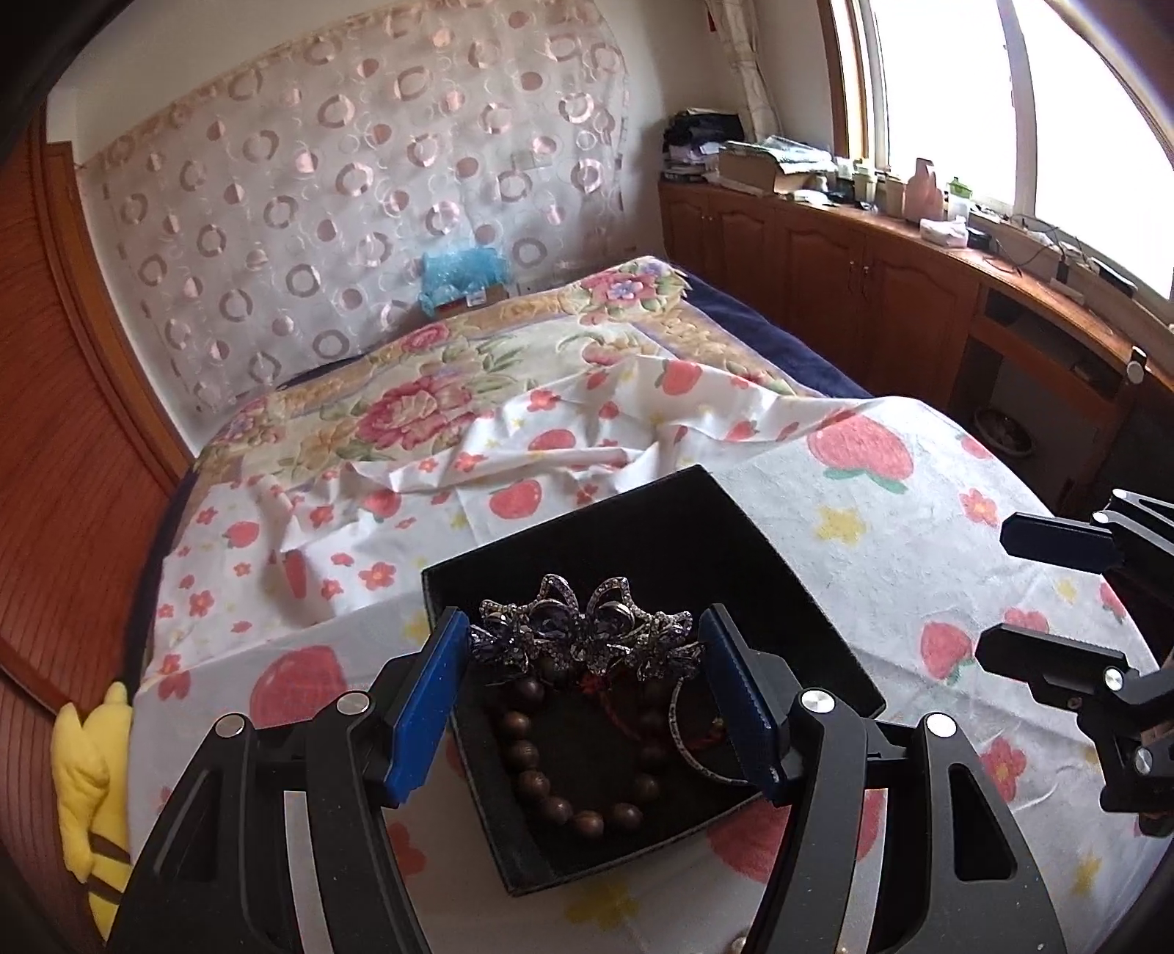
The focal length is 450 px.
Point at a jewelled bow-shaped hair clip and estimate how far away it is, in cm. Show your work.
Pixel: (613, 634)
Opposite edges: (482, 621), (691, 632)
Apparent size = √((691 − 482)² + (632 − 621)²) = 209 px
Real size ≈ 5.7 cm
Distance = focal length × real size / apparent size = 450 × 5.7 / 209 = 12.3 cm
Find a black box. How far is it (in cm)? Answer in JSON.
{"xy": [679, 538], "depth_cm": 20.3}
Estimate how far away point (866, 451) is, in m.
0.26
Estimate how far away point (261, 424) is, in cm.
94.5
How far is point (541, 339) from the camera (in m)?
1.04
